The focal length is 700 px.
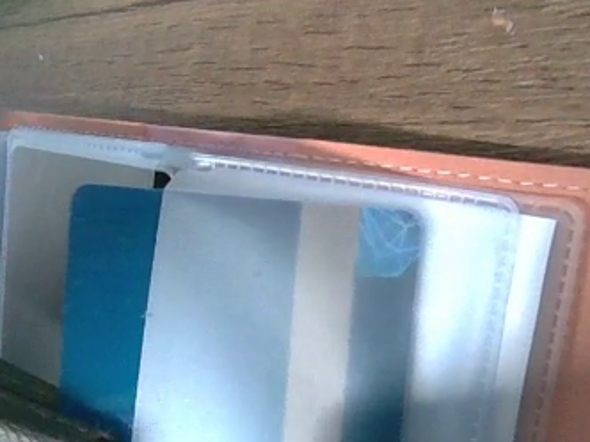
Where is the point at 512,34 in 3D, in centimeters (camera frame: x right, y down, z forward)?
(3.0, -2.5, 9.4)

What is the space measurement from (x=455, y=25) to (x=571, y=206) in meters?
0.03

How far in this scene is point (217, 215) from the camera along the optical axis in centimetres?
10.7

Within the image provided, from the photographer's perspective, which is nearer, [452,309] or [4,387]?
[452,309]

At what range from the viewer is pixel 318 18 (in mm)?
118

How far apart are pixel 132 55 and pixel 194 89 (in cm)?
2.4

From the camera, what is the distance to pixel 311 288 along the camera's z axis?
10.0 cm

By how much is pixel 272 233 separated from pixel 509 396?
0.04m

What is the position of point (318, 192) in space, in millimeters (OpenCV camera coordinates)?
(4, -4, 101)

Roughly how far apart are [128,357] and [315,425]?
34mm

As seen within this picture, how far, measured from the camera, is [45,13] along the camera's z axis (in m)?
0.18

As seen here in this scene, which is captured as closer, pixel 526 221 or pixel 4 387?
pixel 526 221

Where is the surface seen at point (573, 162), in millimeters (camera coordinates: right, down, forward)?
(36, -7, 87)

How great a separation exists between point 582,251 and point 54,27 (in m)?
0.15

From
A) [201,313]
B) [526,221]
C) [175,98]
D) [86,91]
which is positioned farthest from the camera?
[86,91]

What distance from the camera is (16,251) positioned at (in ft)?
0.52

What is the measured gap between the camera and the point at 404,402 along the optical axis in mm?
93

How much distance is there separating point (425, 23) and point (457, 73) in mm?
10

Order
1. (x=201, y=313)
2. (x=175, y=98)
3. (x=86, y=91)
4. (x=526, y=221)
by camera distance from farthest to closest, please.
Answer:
1. (x=86, y=91)
2. (x=175, y=98)
3. (x=201, y=313)
4. (x=526, y=221)

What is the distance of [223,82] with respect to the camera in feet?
0.44

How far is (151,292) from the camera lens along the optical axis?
0.11 meters

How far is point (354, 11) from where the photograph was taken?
0.371ft

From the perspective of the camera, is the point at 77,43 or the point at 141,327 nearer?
the point at 141,327
